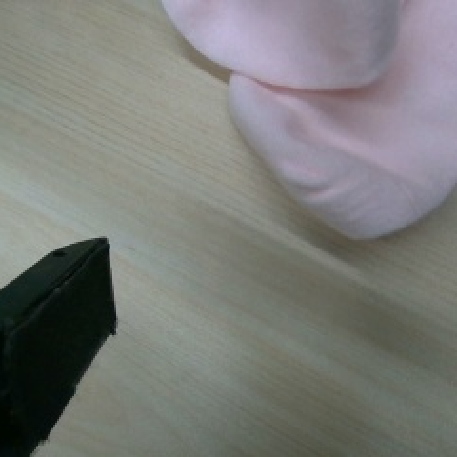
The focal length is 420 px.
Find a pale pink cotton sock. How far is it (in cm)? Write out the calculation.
Pixel: (313, 44)
Opposite edges: (193, 44), (393, 44)
Apparent size = 393 - 193 = 200 px
True size ~ 6.9 cm
Distance = focal length * true size / apparent size = 420 * 6.9 / 200 = 14.5 cm
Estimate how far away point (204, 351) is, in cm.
14.0
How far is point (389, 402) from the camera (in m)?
0.133
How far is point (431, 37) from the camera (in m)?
0.139
